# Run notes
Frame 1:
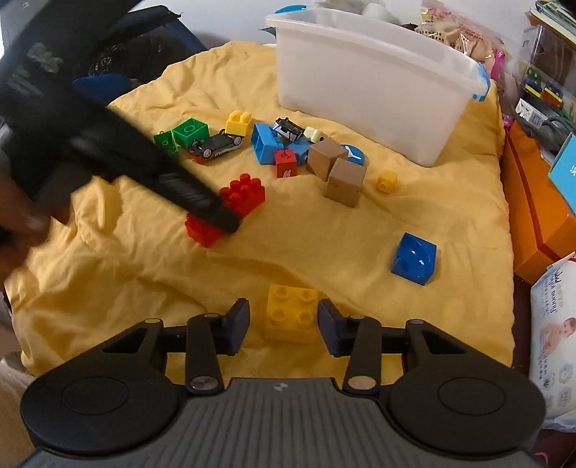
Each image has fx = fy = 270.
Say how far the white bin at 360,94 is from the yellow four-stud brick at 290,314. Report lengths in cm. about 25.6 cm
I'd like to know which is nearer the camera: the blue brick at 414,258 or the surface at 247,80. the blue brick at 414,258
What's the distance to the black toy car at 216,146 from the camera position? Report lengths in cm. about 25.6 cm
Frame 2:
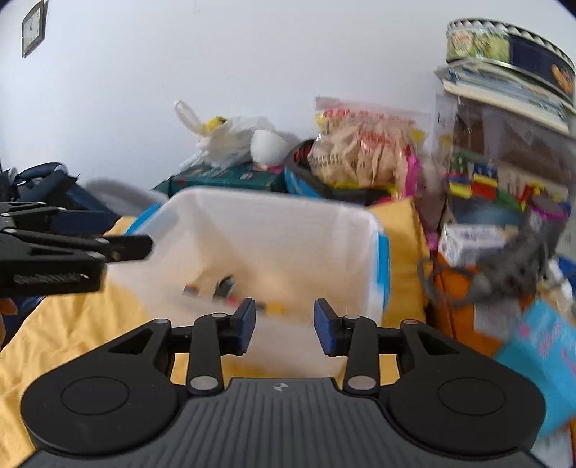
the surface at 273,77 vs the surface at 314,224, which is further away the surface at 273,77
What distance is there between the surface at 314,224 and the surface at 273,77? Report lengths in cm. about 45.4 cm
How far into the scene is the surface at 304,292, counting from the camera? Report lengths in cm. about 37.5 cm
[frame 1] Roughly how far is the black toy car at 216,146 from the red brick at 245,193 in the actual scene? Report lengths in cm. about 8.9 cm
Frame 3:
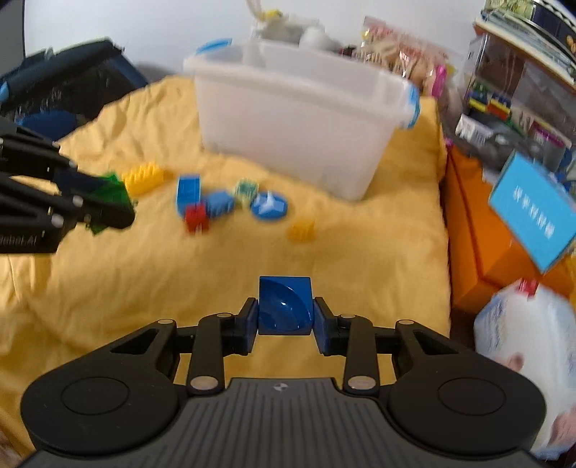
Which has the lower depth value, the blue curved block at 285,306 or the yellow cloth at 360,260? the blue curved block
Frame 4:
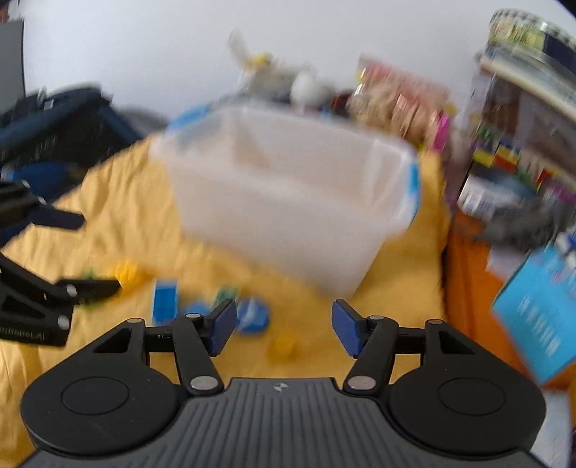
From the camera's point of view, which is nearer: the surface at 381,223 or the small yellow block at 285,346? the surface at 381,223
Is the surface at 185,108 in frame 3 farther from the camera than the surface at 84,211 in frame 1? yes
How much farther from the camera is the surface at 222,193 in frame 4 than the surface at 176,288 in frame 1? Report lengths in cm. 7.2 cm
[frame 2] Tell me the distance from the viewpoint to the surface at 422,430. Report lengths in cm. about 3.6 cm
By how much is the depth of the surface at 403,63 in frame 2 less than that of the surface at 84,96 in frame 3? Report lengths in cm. 23.3 cm
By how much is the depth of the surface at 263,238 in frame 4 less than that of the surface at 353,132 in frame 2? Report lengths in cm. 21.2 cm
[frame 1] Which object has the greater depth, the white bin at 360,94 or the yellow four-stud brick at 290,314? the white bin
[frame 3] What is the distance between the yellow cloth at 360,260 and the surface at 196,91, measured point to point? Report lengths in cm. about 27.2 cm
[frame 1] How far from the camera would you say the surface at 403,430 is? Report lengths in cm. about 3.8 cm
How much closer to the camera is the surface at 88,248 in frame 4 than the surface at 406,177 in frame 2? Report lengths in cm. 12.0 cm
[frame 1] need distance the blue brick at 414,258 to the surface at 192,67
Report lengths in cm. about 48.4 cm
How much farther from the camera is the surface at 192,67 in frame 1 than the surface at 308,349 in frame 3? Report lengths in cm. 21.7 cm
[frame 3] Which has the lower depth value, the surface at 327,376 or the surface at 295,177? the surface at 327,376
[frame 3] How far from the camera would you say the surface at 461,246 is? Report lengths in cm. about 26.8 cm
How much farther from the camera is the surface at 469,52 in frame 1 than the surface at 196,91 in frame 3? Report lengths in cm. 6.6 cm
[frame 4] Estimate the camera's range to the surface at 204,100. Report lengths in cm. about 76.9 cm
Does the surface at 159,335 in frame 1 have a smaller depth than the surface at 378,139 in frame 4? yes
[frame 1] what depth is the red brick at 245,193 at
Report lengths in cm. about 20.4 cm
